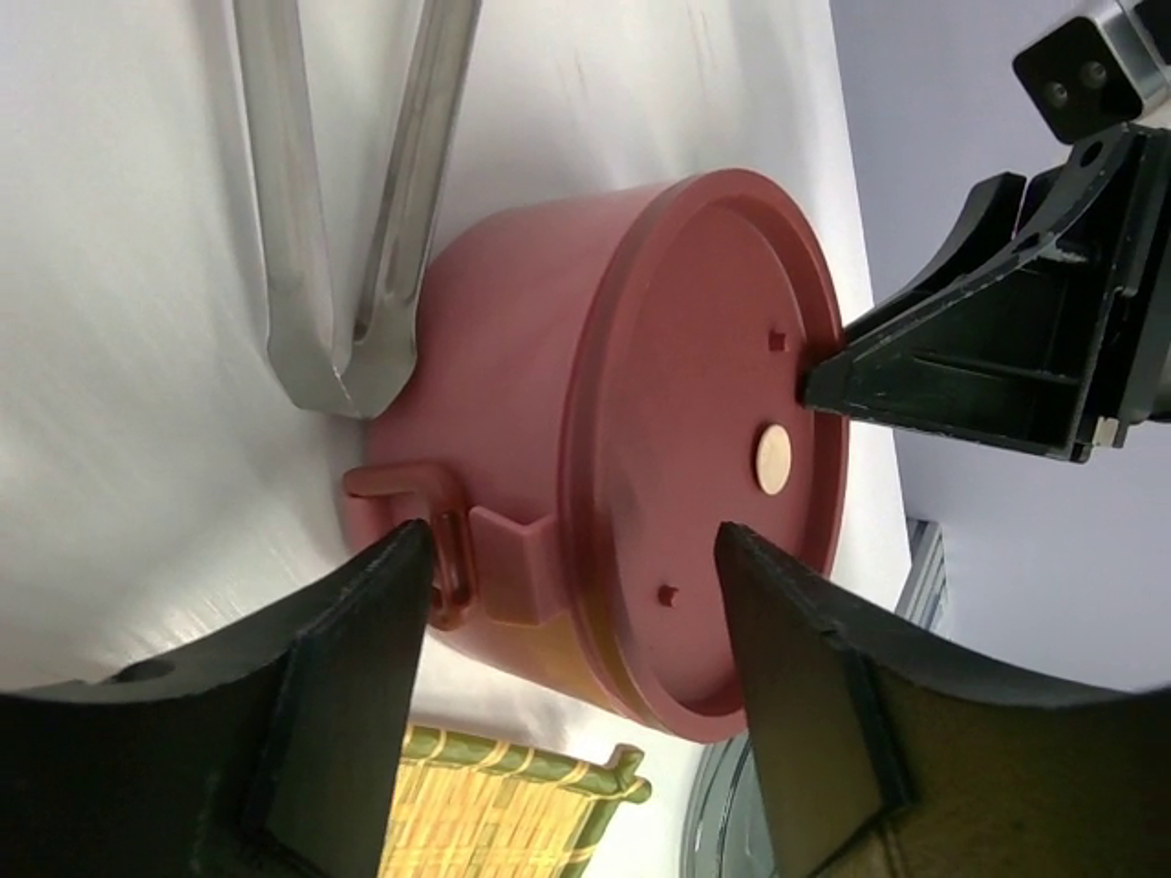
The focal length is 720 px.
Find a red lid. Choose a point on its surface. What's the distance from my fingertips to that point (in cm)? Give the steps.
Where the fingertips would meet: at (579, 538), depth ~ 14.9 cm
Red lid: at (714, 306), depth ~ 18.1 cm
Ahead = object depth - fingertip depth = 18.1 - 14.9 = 3.2 cm
Right of the fingertips ~ 3.4 cm
Down from the fingertips ~ -5.5 cm
Straight-line distance = sqrt(ahead**2 + right**2 + down**2) = sqrt(3.2**2 + 3.4**2 + (-5.5)**2) = 7.2 cm
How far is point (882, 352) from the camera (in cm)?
22.3
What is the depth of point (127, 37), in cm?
12.7
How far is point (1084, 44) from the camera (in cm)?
23.9
